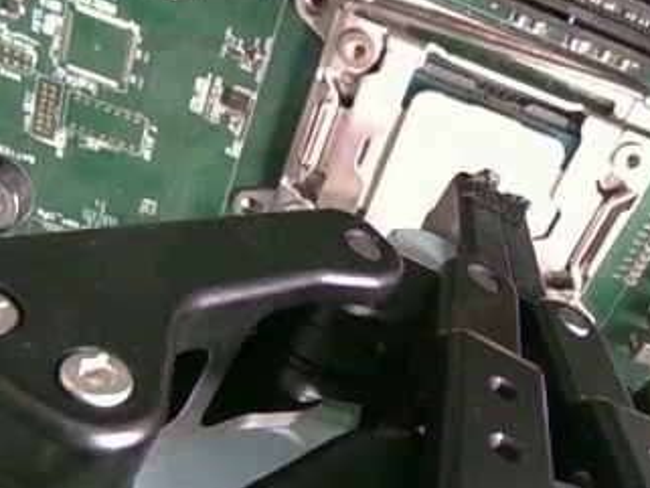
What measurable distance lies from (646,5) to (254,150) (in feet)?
0.324

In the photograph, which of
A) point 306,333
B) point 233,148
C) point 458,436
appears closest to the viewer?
point 458,436

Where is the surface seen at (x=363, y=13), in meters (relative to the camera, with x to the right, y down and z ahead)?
(0.009, -0.051, 0.180)

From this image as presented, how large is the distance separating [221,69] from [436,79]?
51 millimetres

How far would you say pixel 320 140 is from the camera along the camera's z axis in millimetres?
195

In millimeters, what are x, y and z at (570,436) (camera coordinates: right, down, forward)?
(31, 24, 98)

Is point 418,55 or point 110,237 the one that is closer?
point 110,237

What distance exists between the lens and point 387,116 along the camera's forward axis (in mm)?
188

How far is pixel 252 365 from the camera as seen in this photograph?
0.110m

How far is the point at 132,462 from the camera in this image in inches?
2.87

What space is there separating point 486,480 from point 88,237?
50mm

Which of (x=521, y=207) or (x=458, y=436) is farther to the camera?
(x=521, y=207)

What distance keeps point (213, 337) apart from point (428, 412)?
0.026 m

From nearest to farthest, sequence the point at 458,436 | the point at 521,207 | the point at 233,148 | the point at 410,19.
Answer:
the point at 458,436
the point at 521,207
the point at 410,19
the point at 233,148

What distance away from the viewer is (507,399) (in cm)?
8.9

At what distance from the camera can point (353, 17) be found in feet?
0.587

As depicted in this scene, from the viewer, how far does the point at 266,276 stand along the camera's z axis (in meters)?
0.098

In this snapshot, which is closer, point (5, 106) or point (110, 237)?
point (110, 237)

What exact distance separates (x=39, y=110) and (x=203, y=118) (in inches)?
1.64

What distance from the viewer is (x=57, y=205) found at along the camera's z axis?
0.733 ft

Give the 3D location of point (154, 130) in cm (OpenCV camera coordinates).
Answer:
(-4.2, -2.8, 20.7)

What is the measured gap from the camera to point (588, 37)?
174 millimetres

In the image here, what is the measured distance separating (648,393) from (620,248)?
0.096 metres
